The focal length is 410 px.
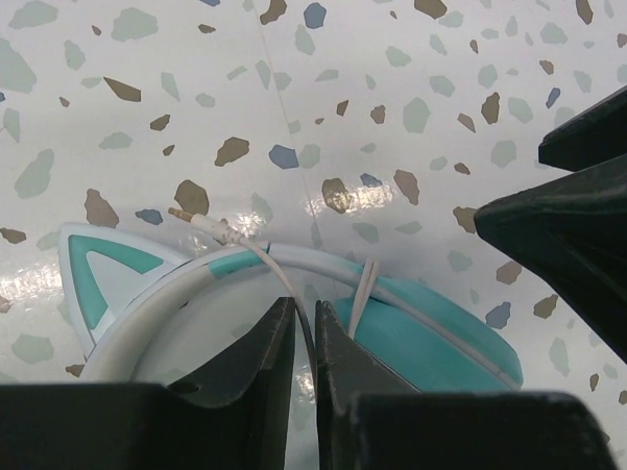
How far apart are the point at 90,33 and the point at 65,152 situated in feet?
0.193

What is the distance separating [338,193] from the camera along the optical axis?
8.31 inches

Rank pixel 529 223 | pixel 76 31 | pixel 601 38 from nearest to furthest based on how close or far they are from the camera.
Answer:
pixel 529 223 < pixel 76 31 < pixel 601 38

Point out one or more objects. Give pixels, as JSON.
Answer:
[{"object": "cord", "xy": [266, 258]}]

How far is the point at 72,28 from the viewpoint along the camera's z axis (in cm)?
19.4

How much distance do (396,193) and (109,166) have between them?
0.142 m

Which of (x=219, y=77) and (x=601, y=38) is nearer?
(x=219, y=77)

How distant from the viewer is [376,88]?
0.223m

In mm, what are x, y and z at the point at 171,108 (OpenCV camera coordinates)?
(-68, -61, 199)

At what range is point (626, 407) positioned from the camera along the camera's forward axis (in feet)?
0.760

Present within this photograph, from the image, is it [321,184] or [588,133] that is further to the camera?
[321,184]

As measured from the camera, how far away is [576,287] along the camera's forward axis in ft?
0.362

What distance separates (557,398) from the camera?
0.038 metres

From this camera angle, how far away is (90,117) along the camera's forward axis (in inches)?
7.51

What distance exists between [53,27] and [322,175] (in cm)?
14.2

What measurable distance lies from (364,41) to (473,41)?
69 millimetres

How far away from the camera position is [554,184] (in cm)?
9.7

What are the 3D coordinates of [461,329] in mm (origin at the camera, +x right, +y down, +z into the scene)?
(53, 34, 143)
